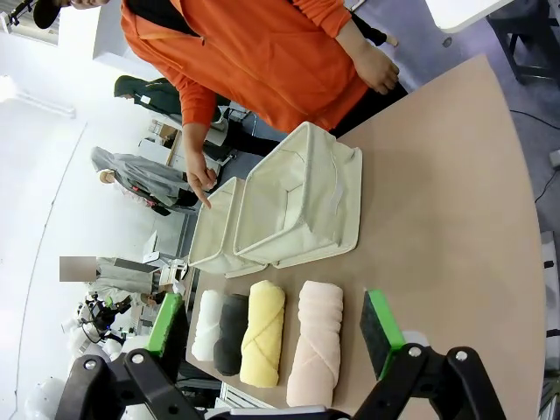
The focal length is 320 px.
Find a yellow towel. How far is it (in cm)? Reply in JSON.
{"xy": [261, 346], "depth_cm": 60.8}
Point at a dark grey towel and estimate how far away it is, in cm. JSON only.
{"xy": [234, 318], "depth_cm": 74.3}
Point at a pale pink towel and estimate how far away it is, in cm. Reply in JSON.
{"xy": [313, 376], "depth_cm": 44.9}
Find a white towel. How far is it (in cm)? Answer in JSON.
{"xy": [211, 301], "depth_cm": 90.0}
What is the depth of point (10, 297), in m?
3.457
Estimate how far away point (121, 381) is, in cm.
8.5
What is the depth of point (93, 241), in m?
4.368
